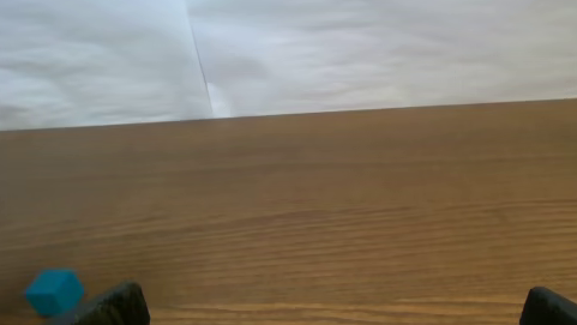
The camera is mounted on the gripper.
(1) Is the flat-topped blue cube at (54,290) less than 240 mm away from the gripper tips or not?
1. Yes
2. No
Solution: 2
